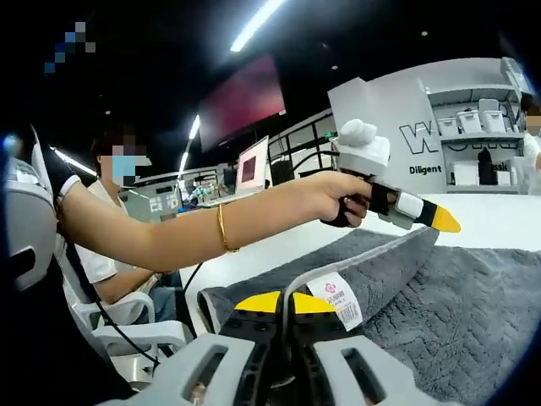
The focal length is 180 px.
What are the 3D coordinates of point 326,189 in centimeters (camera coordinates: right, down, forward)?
(5.6, -2.6, 20.9)

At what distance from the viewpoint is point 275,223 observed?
210mm

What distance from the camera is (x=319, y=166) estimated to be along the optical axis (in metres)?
4.143

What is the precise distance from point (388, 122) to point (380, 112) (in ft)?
0.698

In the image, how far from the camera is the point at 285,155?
5053 mm

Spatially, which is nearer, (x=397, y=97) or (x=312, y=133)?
(x=397, y=97)

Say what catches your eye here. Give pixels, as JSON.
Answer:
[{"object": "grey towel", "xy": [439, 304]}]

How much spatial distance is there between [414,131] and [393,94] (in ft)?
2.328

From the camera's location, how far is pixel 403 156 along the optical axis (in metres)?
2.175

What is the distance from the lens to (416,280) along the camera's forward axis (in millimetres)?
154

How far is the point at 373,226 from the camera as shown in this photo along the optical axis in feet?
1.466

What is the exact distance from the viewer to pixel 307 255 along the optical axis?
310mm

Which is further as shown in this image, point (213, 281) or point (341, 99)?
point (341, 99)

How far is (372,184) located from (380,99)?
121.29 inches

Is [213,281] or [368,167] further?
[213,281]

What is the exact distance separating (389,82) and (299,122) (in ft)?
8.947

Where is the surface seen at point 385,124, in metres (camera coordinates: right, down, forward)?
(1.698, -1.390, 2.243)

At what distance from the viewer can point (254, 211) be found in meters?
0.209
